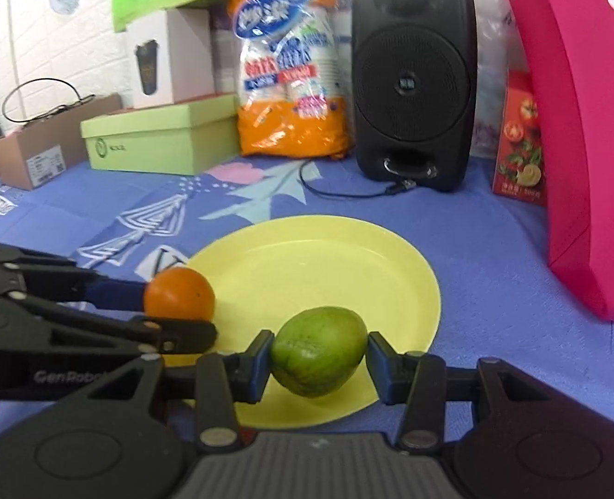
Q: Point to a speaker, then give the depth in inches.
A: [414, 74], 10.9 inches
Q: Is the green fruit or pixel [504, 356] the nearer one?
A: the green fruit
Q: Give the pixel coordinates of the worktop.
A: [499, 259]
